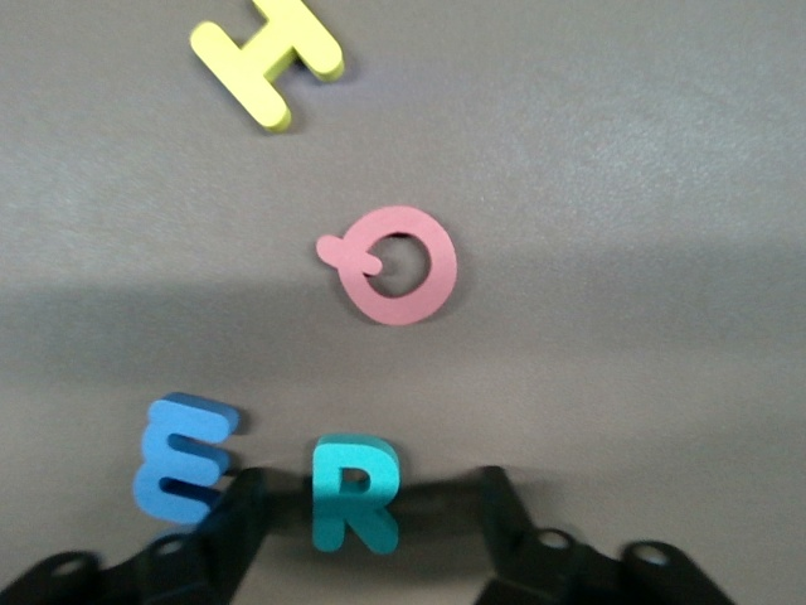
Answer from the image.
The z-distance from the camera to the blue letter at (343, 503) is 14.2 cm.
For the blue letter at (343, 503), the width is 2.4 cm.
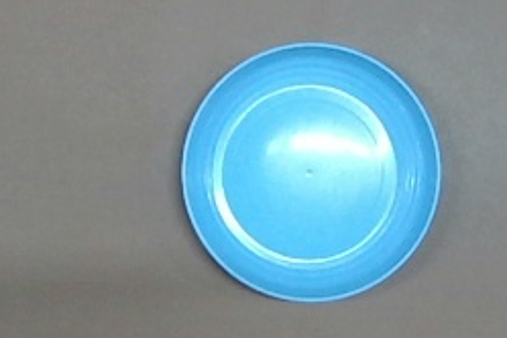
The z-distance from the camera to the blue plate is 62.2 cm.
For the blue plate, the width is 19.8 cm.
